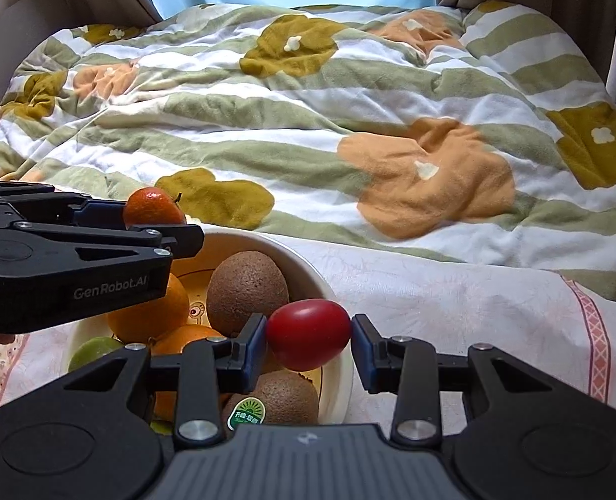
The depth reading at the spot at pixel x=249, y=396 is 18.2 cm.
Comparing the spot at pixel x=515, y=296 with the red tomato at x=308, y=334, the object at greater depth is the spot at pixel x=515, y=296.
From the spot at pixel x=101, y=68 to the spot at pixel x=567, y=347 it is 123.0 cm.
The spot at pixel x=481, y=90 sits 58.4 cm from the camera.
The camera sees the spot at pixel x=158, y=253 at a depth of 13.7 cm.
